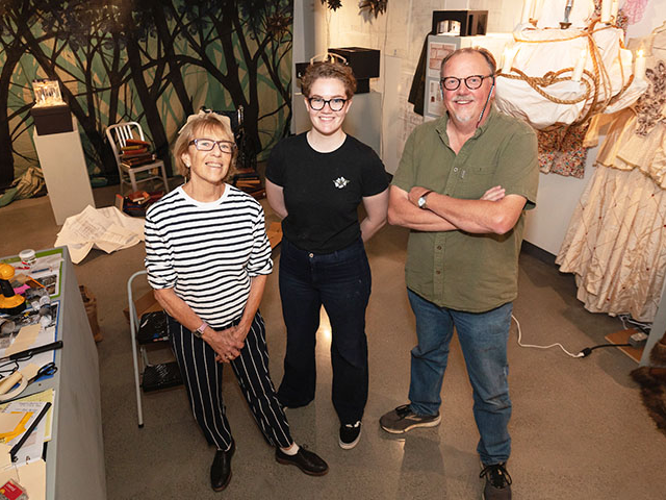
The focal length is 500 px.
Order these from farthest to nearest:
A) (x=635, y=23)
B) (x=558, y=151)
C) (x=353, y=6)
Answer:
(x=353, y=6), (x=558, y=151), (x=635, y=23)

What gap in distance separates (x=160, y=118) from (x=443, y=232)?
212 inches

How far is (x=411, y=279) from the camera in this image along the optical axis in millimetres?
2076

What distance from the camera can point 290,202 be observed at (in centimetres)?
190

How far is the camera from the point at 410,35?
4.83 metres

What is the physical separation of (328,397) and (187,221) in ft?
4.84

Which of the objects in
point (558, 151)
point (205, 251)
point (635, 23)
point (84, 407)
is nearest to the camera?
point (205, 251)

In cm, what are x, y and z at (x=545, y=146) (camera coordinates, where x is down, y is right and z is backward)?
(-74, 151, -371)

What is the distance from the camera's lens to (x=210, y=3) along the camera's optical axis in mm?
6052

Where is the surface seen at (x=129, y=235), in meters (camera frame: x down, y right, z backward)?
(-0.13, -1.93, -4.58)

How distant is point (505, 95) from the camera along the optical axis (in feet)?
8.37

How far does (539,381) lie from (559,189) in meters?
1.67

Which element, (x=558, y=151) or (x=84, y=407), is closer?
(x=84, y=407)

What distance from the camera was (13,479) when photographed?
1.26m

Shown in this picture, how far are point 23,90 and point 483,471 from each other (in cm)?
607

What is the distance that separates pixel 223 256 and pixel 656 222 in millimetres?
2694

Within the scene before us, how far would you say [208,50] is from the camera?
6.26 meters

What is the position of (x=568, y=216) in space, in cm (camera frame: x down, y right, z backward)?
(-25, 175, -389)

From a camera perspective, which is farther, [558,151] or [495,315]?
[558,151]

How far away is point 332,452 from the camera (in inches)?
94.1

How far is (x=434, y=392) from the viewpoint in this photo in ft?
7.97

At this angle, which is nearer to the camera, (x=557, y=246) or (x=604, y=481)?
(x=604, y=481)

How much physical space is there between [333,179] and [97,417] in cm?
161
